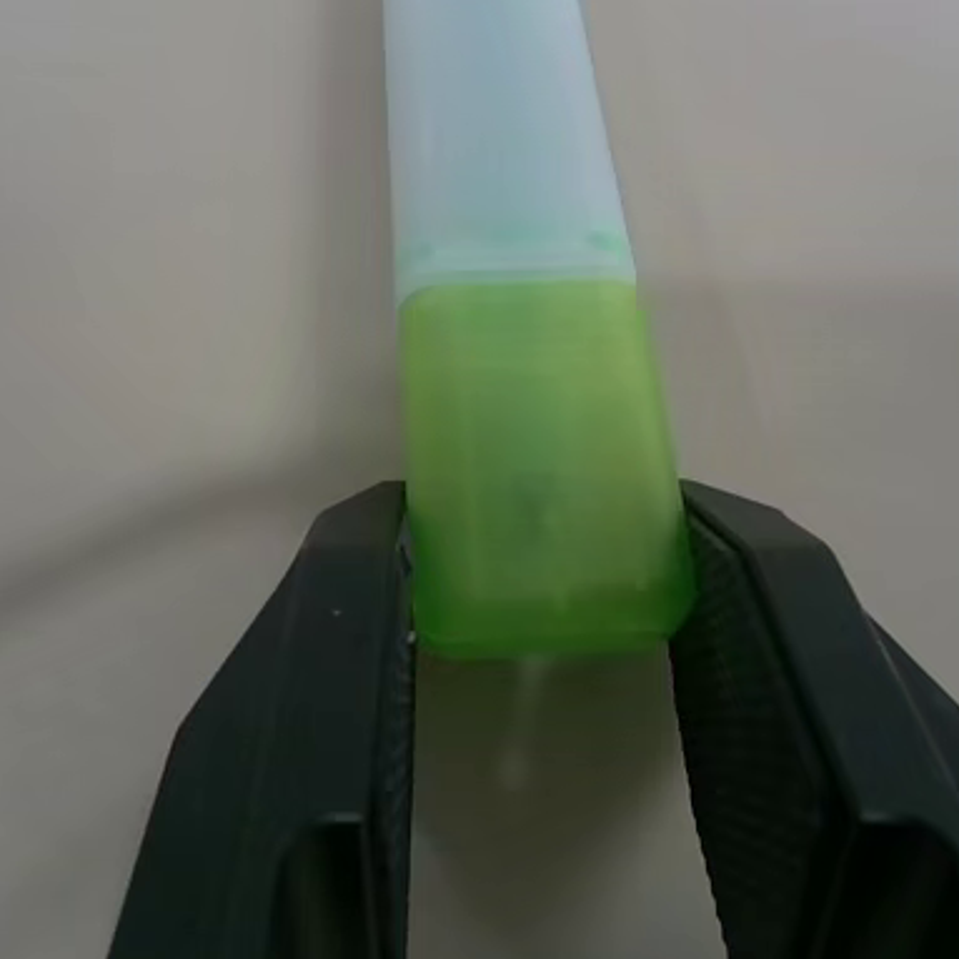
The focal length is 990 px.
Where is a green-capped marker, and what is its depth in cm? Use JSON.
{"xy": [544, 499], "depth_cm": 8.7}
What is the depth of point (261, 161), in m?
0.117
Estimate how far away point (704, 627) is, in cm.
8.2
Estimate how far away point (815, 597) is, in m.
0.071
